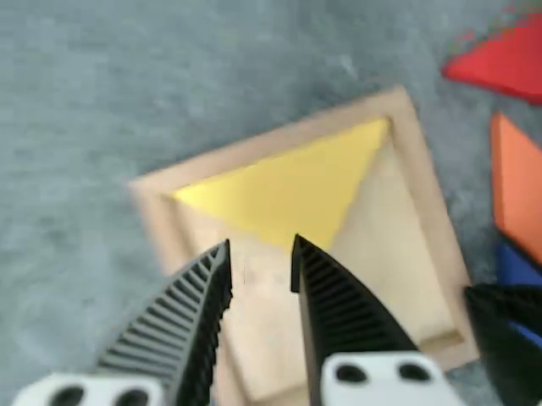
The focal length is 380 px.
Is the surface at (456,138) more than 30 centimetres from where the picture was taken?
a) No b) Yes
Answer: a
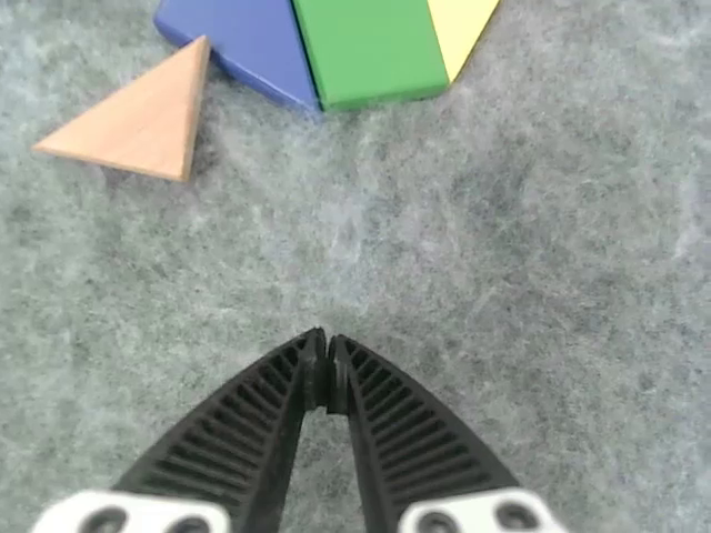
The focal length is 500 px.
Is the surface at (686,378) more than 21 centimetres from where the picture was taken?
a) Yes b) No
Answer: b
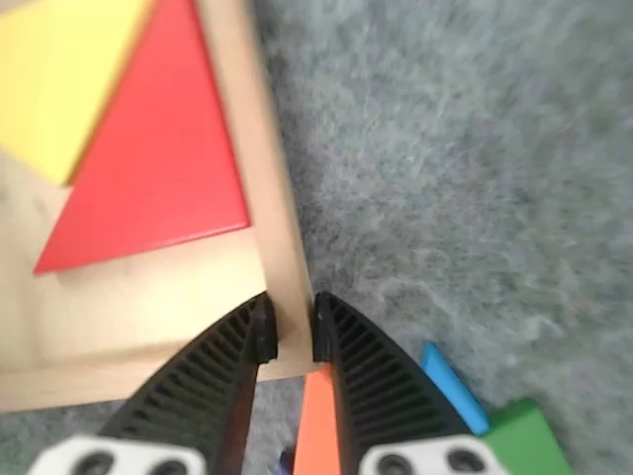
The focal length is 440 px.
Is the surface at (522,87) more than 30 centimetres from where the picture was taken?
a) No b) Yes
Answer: a
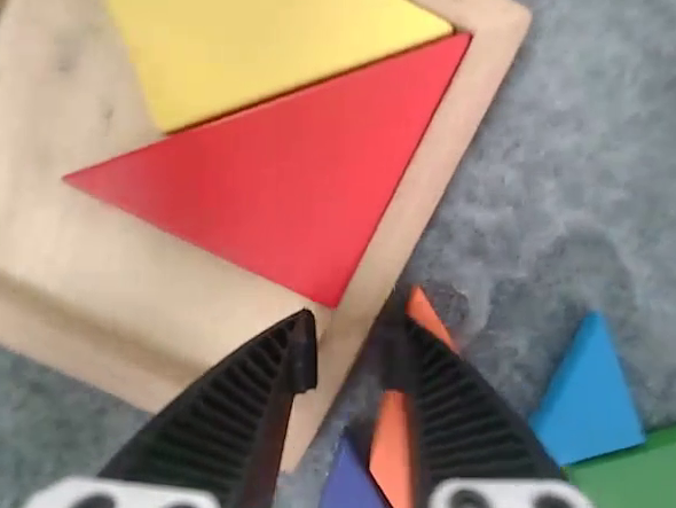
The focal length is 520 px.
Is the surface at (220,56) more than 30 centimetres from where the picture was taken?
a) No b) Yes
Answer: a
